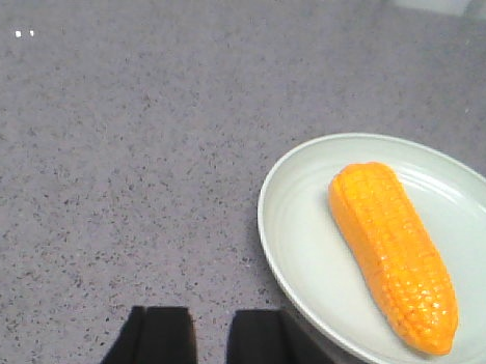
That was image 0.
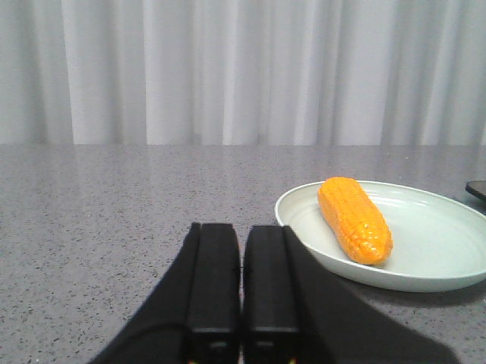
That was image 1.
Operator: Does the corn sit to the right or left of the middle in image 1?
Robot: right
